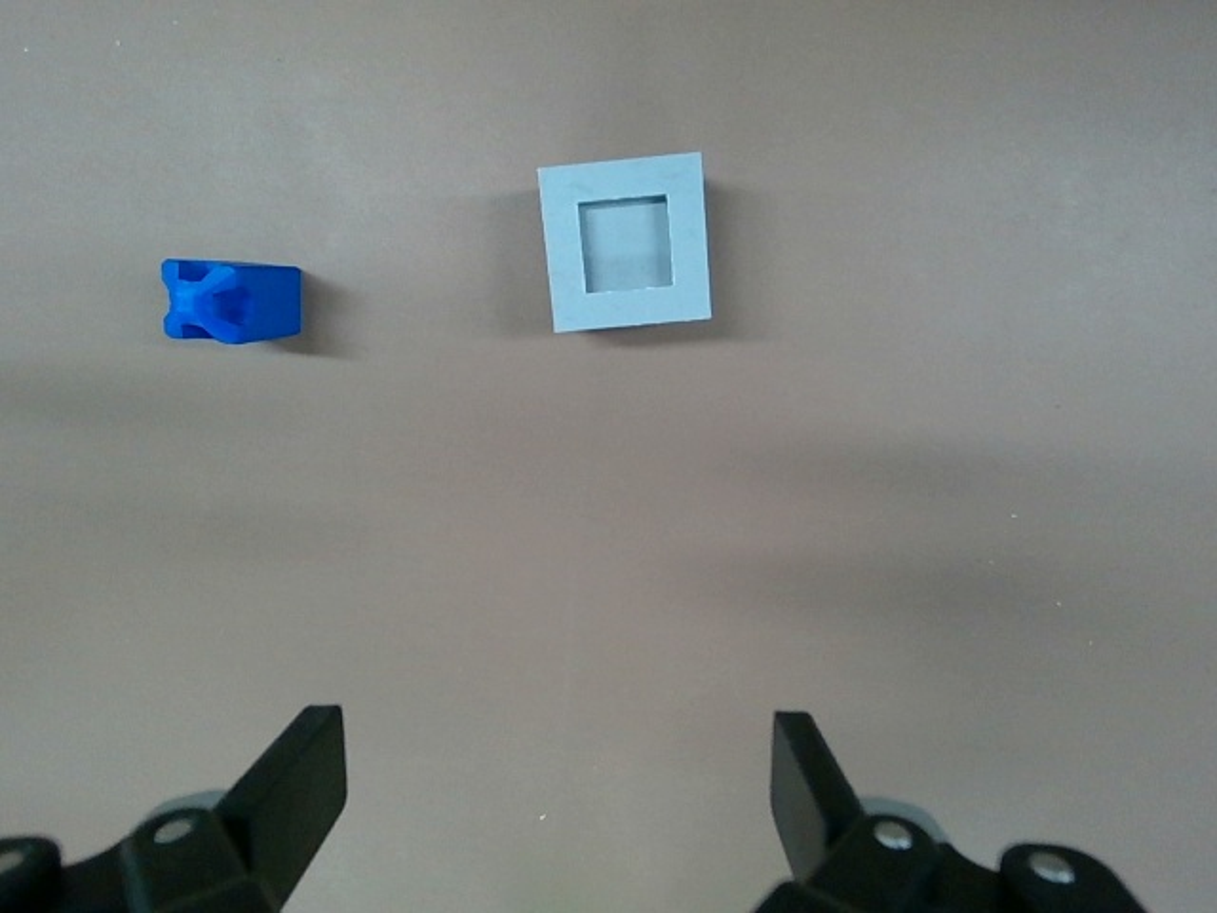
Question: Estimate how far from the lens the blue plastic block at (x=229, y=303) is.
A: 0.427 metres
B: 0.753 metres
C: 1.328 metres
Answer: A

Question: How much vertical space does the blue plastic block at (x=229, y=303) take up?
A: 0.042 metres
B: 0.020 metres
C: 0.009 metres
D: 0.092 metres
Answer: D

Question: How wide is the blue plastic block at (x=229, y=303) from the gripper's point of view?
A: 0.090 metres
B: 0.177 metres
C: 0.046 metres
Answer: C

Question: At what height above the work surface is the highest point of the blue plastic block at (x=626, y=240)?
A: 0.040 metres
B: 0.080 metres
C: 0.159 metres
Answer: B

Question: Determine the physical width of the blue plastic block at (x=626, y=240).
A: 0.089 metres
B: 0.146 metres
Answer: A

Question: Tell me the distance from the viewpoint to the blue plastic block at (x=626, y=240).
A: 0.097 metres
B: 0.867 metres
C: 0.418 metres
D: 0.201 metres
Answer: C

